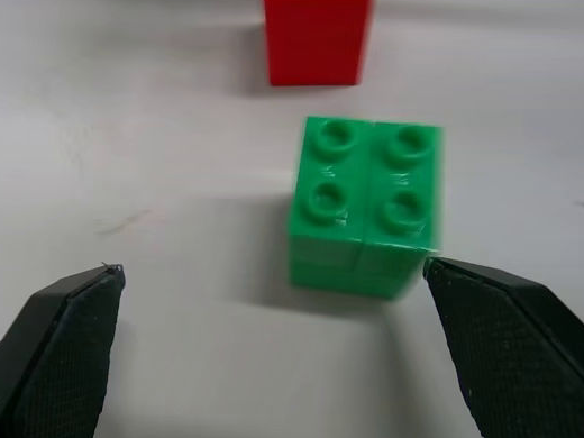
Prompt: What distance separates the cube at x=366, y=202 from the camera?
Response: 0.102m

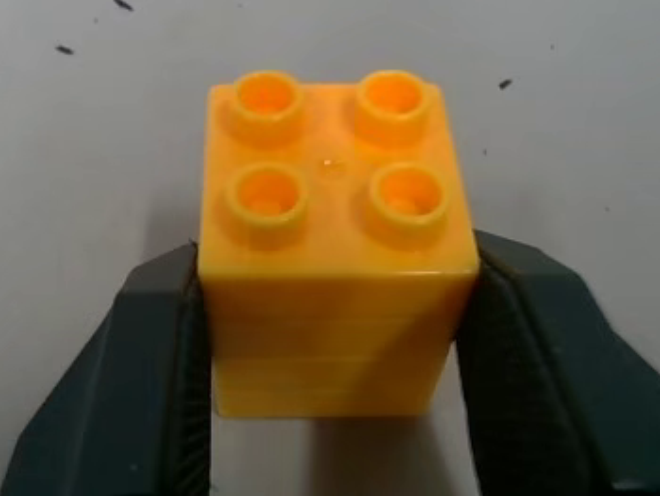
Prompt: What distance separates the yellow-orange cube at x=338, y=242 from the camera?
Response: 0.085m

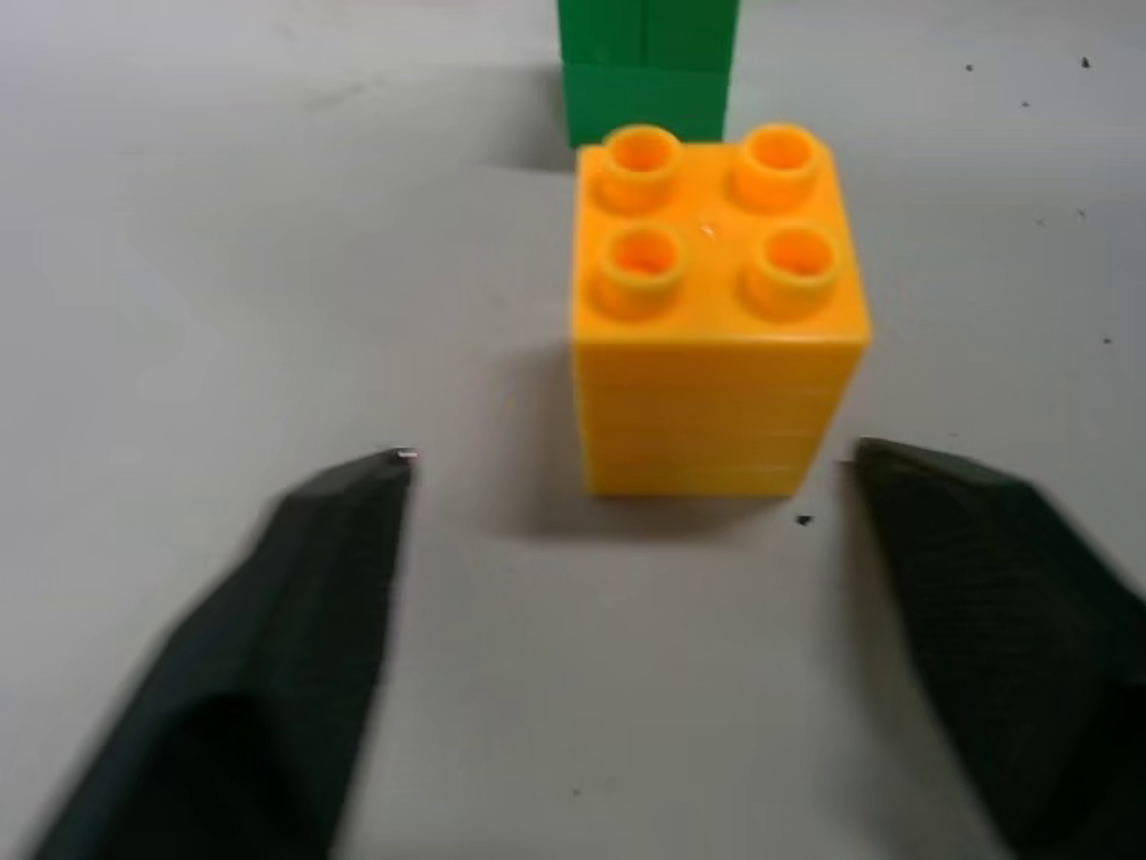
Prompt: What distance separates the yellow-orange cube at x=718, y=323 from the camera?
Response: 0.079m

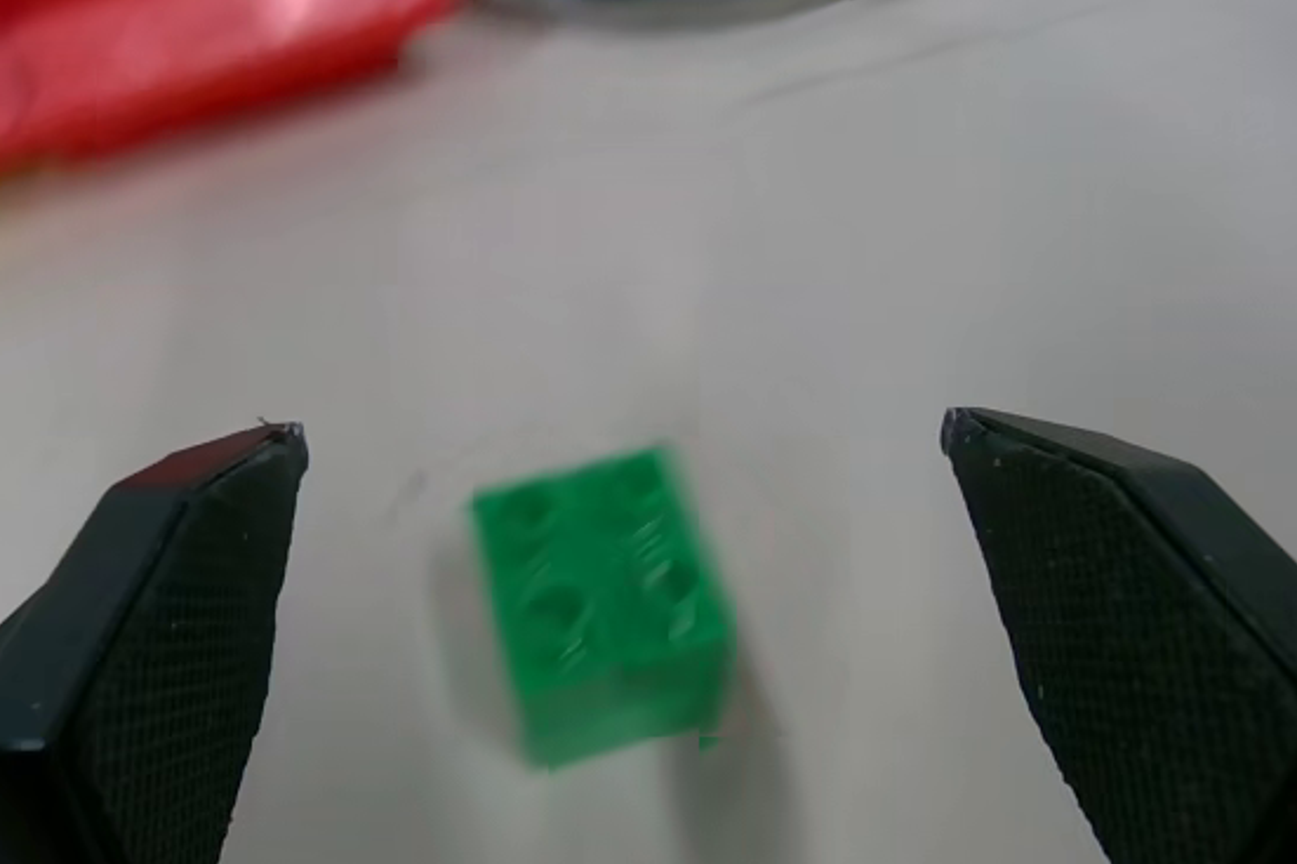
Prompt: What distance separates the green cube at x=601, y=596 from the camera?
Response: 0.140m

